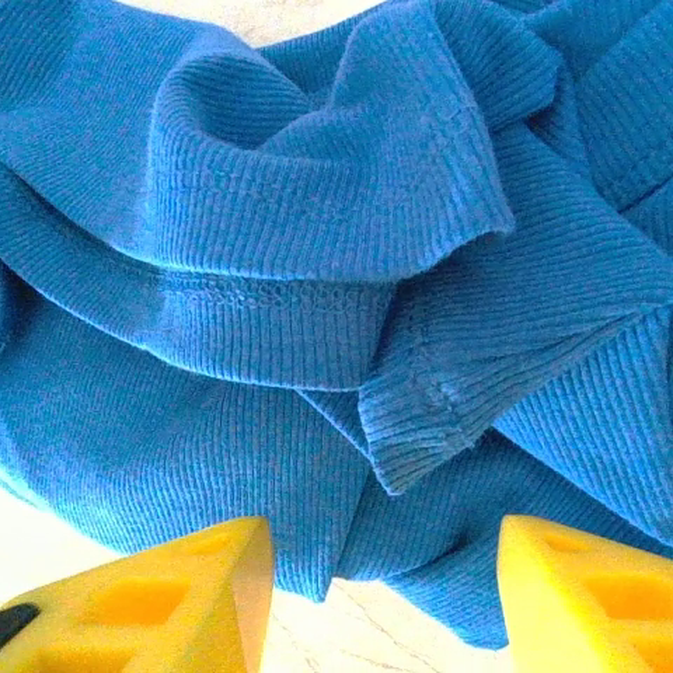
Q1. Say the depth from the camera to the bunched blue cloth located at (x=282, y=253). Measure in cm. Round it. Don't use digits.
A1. Nine centimetres.

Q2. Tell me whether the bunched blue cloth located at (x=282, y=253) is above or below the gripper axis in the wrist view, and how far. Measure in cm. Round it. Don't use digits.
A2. Five centimetres up.

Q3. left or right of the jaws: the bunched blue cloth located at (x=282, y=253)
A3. Left.

